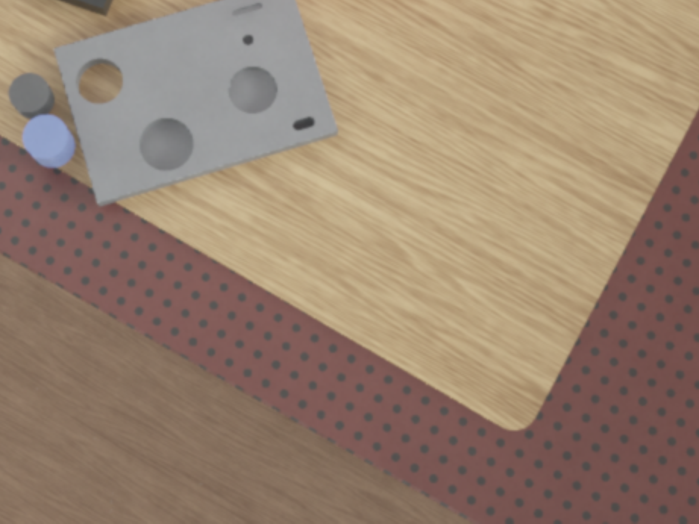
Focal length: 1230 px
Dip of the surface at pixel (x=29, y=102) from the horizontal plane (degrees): 1 deg
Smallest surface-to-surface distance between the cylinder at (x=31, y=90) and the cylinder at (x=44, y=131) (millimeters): 7 mm
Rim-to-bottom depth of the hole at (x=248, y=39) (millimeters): 6 mm
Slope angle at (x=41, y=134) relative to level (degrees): 0 deg
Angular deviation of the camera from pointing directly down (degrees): 8 deg
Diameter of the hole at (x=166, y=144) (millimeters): 36 mm
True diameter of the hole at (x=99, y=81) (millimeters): 32 mm
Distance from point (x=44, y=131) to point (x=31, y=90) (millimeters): 34 mm
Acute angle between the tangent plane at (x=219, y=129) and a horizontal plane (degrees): 0 deg
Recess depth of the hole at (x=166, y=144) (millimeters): 10 mm
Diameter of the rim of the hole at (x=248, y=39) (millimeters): 8 mm
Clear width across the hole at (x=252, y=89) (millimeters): 33 mm
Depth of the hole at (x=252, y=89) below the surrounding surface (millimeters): 8 mm
